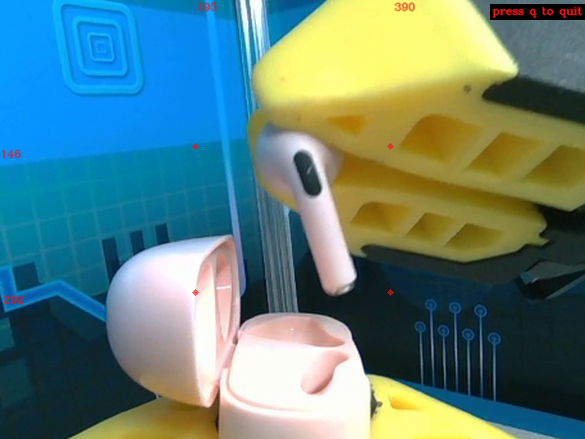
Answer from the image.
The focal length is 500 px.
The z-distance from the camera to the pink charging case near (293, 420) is 6 centimeters.
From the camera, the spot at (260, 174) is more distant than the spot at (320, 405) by 3 centimeters.
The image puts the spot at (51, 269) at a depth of 58 centimeters.
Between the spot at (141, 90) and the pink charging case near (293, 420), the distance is 68 centimeters.
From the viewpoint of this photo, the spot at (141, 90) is 68 centimeters away.
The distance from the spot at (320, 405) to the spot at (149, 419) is 3 centimeters.
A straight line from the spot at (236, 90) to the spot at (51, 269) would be 41 centimeters long.
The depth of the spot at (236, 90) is 82 centimeters.
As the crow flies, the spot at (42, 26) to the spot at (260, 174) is 60 centimeters.
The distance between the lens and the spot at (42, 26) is 57 centimeters.
